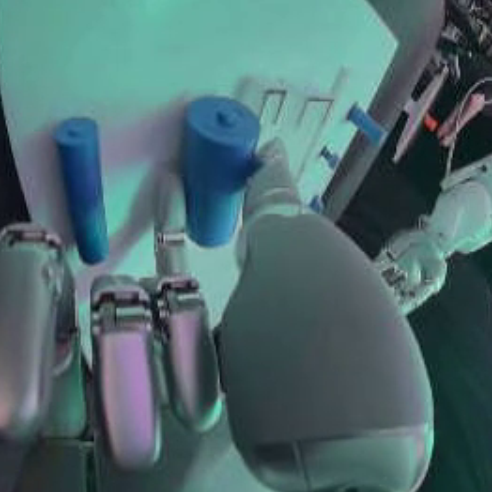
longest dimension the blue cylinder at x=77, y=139 4.9 cm
